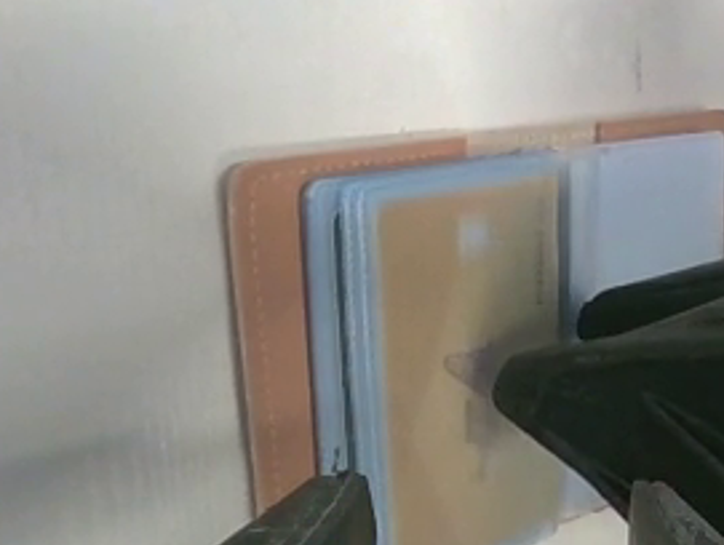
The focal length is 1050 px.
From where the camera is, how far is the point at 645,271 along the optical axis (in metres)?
0.274

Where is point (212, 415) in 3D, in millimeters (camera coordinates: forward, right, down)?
(205, -28, 28)

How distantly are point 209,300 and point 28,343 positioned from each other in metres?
0.033

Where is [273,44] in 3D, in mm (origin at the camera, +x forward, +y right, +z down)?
(202, -15, -42)

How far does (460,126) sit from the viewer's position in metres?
0.233

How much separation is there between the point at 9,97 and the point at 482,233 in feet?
0.329

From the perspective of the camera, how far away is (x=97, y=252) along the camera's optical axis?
0.187 metres

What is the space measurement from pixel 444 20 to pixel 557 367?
7.7cm

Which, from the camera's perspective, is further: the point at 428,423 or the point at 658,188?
the point at 658,188

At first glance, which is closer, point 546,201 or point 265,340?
point 265,340

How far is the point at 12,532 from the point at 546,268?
0.129m

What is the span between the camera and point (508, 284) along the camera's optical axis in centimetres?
24.0

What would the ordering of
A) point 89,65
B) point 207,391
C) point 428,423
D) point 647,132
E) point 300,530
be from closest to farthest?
1. point 300,530
2. point 89,65
3. point 207,391
4. point 428,423
5. point 647,132

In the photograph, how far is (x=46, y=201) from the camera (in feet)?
0.594

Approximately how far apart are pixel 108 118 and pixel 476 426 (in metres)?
0.105

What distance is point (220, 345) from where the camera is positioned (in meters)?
0.203

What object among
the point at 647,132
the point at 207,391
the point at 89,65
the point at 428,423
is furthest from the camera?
the point at 647,132

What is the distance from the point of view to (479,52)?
9.20 inches

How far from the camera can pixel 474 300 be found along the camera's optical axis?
9.20 inches

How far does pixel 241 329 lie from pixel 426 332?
0.043 m

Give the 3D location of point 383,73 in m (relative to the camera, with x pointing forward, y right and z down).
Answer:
(0.219, 0.005, -0.040)

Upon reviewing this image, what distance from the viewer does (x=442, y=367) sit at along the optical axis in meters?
0.230

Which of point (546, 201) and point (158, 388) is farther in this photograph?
point (546, 201)
